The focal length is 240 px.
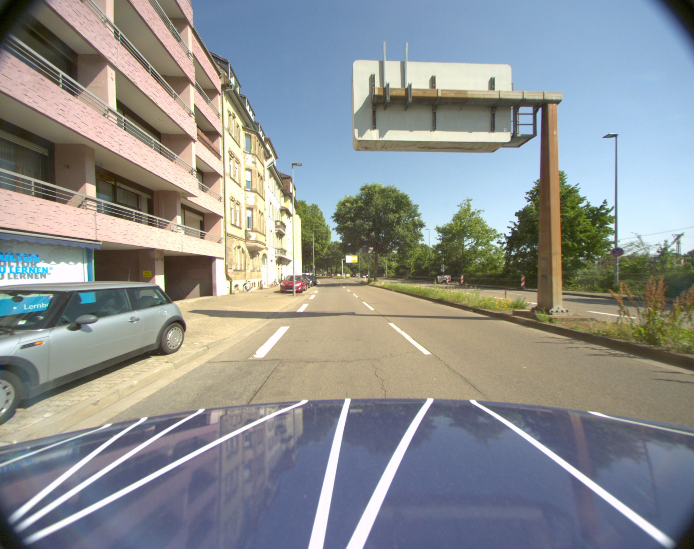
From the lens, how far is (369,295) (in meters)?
18.2

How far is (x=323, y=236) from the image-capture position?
217ft

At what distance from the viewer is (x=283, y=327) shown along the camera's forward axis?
26.5 feet

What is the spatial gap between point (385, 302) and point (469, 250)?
29.2m

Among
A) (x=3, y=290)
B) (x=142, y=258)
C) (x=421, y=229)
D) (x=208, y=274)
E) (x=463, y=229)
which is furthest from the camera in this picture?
(x=463, y=229)

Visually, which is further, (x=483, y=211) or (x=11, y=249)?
(x=483, y=211)

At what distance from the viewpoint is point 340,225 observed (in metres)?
30.2

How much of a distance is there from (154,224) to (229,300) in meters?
5.52

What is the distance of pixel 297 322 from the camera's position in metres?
9.07

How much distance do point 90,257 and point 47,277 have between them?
130cm

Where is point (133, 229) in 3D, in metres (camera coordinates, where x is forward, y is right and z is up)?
(9.40, -8.28, 1.84)

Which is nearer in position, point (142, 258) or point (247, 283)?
point (142, 258)

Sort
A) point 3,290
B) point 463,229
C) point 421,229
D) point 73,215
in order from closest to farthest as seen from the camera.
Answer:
point 3,290 < point 73,215 < point 421,229 < point 463,229

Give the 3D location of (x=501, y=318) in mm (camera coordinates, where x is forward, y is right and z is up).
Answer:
(7401, 4640, -1234)

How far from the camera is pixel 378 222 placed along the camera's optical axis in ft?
102

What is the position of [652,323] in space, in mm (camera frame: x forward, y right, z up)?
(4373, 5460, -824)

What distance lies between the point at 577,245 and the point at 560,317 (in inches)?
724

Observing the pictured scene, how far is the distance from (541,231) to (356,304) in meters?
8.32

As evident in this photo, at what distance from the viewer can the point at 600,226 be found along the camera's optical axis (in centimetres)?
2144

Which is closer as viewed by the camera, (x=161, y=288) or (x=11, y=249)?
(x=11, y=249)

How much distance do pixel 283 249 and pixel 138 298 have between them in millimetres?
32027

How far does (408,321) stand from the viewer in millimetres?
8189

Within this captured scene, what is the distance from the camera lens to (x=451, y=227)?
1428 inches
